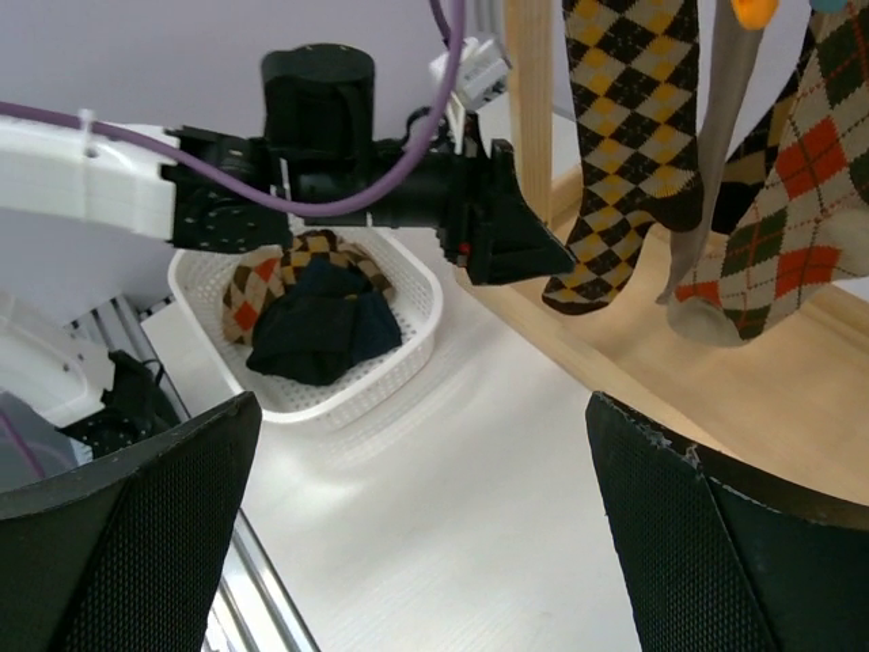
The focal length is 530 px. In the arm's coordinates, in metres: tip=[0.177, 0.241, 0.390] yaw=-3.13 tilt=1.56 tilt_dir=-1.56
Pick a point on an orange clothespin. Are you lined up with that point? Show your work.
Orange clothespin: pixel (752, 21)
Where the gripper would land if lowered vertically: (498, 639)
Error right in the image ≈ 0.148 m
Error up in the image ≈ 0.171 m
Image right, in the arm's axes = (cos(yaw), sin(yaw)) = (cos(-3.13), sin(-3.13)) = (-1.000, -0.012)
Image up, in the arm's axes = (-sin(yaw), cos(yaw)) = (0.012, -1.000)
Move = error right × image right + error up × image up = 0.148 × (-1.000, -0.012) + 0.171 × (0.012, -1.000) = (-0.146, -0.173) m
New position = tip + move = (0.177, 0.241) + (-0.146, -0.173) = (0.031, 0.068) m
Length of the move = √((-0.146)² + (-0.173)²) = 0.226 m
Lined up (within 0.02 m)? 0.226 ≥ 0.02, so no
